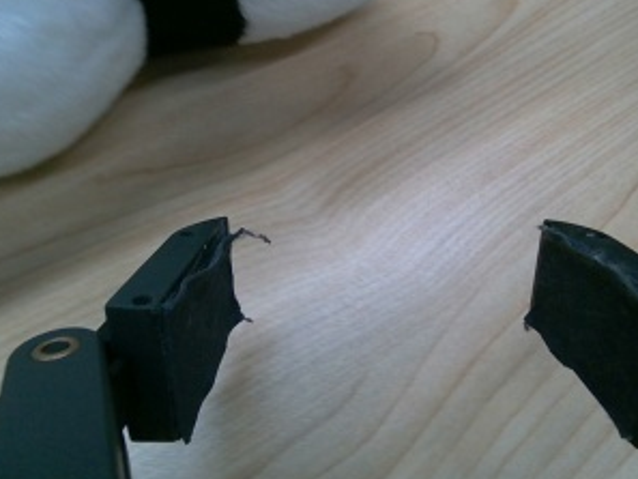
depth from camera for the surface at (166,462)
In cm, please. Approx. 11.0 centimeters
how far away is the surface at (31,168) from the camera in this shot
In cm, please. Approx. 14.8 centimeters
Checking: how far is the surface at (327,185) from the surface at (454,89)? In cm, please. Approx. 6.8 centimeters
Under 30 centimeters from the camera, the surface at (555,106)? Yep
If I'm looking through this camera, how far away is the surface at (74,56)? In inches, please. Approx. 5.1 inches
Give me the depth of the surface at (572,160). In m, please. Approx. 0.162 meters
